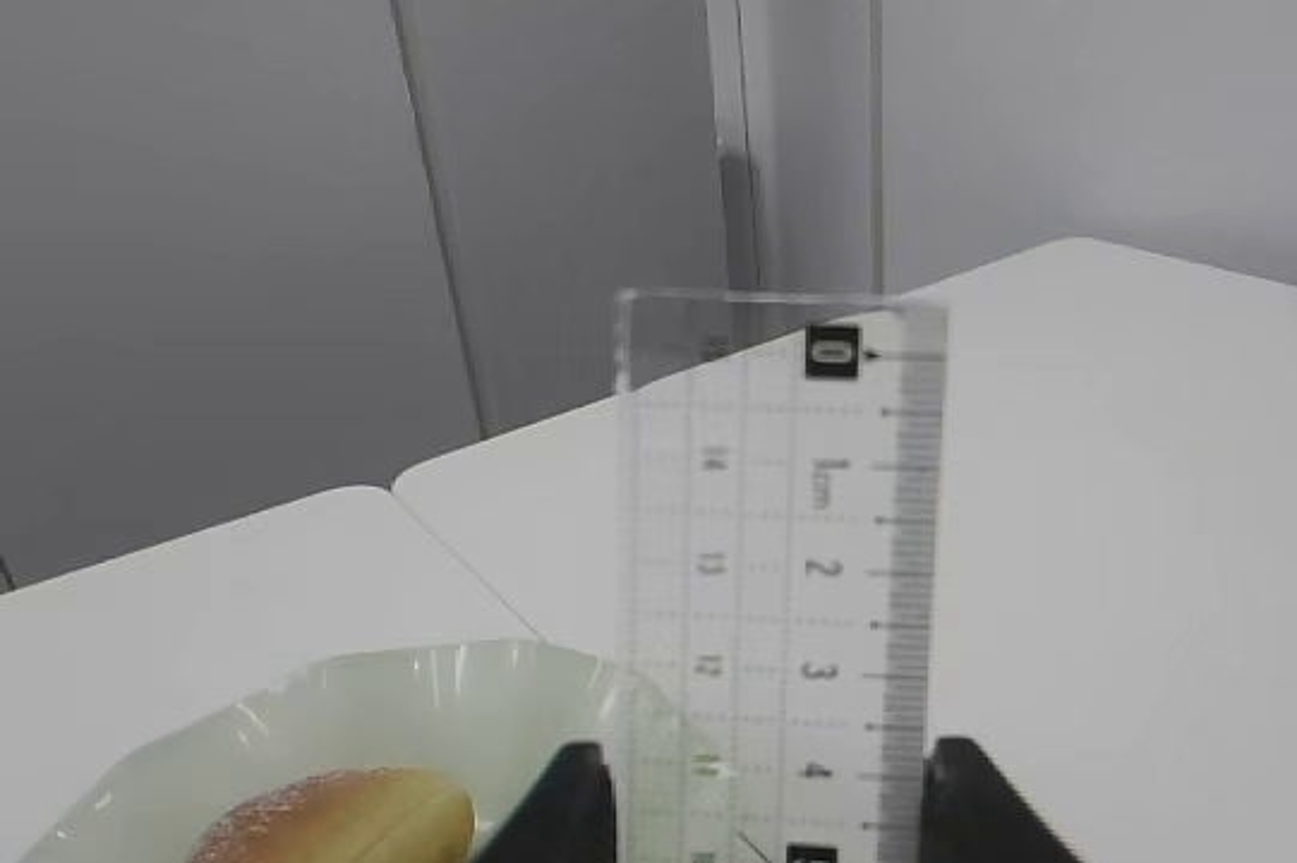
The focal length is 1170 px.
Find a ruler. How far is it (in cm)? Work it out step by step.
Location: (780, 415)
Edges: (630, 719), (925, 724)
Span in pixels = sqrt((925 - 630)**2 + (724 - 719)**2) = 295 px
True span ~ 2.9 cm
Depth = focal length * true span / span in pixels = 1170 * 2.9 / 295 = 11.5 cm
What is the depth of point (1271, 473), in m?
0.62
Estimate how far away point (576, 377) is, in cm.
125.8
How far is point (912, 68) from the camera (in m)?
1.11
